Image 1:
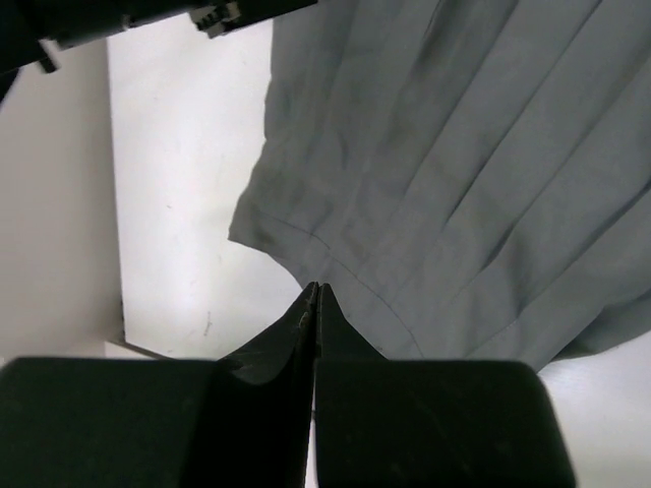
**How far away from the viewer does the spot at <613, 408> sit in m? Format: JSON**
{"answer_m": 0.278}

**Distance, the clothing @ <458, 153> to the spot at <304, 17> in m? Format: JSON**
{"answer_m": 0.223}

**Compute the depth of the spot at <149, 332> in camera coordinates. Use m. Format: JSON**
{"answer_m": 0.683}

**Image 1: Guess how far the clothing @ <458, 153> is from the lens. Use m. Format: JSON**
{"answer_m": 0.313}

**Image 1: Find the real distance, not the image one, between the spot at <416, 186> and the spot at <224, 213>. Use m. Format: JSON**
{"answer_m": 0.299}

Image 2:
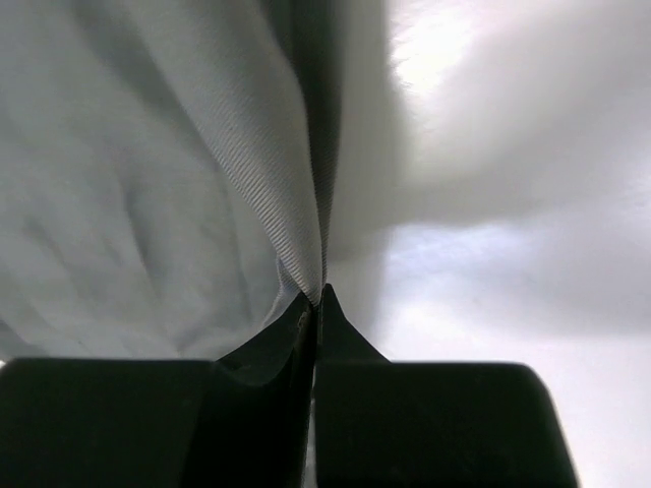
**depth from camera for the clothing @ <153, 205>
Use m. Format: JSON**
{"answer_m": 0.184}

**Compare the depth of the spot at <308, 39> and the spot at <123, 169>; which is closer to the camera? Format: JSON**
{"answer": "spot at <308, 39>"}

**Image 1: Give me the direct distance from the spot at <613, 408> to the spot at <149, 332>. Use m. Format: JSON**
{"answer_m": 0.655}

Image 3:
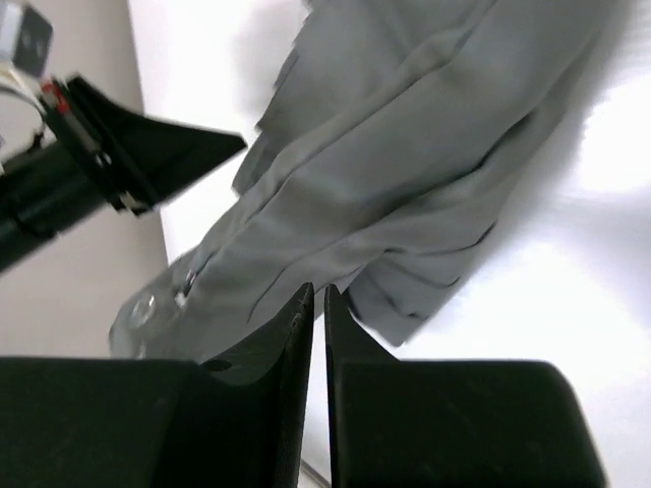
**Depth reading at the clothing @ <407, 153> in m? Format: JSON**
{"answer_m": 0.204}

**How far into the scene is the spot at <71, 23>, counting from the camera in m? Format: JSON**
{"answer_m": 0.563}

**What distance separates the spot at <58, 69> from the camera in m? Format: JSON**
{"answer_m": 0.565}

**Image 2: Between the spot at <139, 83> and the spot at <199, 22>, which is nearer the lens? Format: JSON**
{"answer": "spot at <199, 22>"}

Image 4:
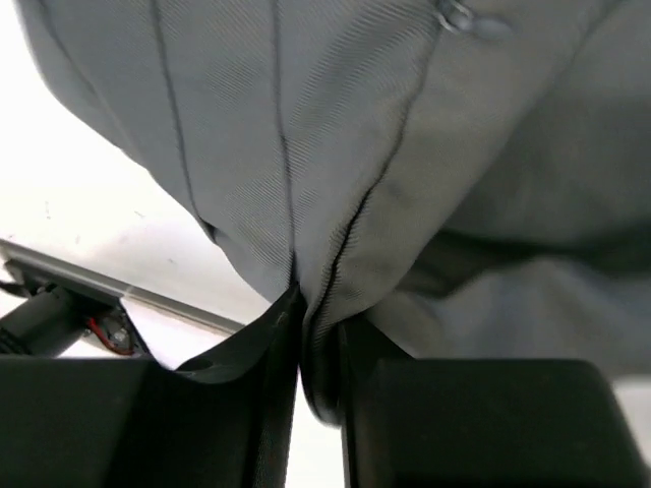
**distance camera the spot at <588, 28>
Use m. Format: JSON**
{"answer_m": 0.110}

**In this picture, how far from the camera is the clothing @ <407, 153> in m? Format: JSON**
{"answer_m": 0.119}

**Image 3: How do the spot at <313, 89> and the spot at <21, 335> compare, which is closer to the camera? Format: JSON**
{"answer": "spot at <313, 89>"}

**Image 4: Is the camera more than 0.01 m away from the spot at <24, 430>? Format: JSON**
{"answer": true}

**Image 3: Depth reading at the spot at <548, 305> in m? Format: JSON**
{"answer_m": 0.244}

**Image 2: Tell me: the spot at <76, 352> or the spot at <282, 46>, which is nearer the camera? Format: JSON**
{"answer": "spot at <282, 46>"}

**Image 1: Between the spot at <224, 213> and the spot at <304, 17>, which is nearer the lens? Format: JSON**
{"answer": "spot at <304, 17>"}

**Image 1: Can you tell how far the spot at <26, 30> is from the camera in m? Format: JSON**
{"answer_m": 0.235}

